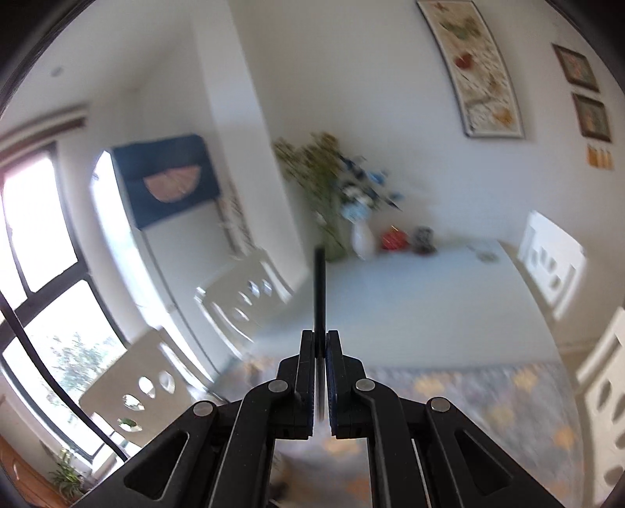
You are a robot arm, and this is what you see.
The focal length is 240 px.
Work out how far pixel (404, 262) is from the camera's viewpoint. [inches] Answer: 34.0 inches
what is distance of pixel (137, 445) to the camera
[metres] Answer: 0.358 metres
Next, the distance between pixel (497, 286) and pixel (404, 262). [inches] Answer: 14.6 inches
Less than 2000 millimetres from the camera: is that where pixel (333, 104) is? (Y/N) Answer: Y
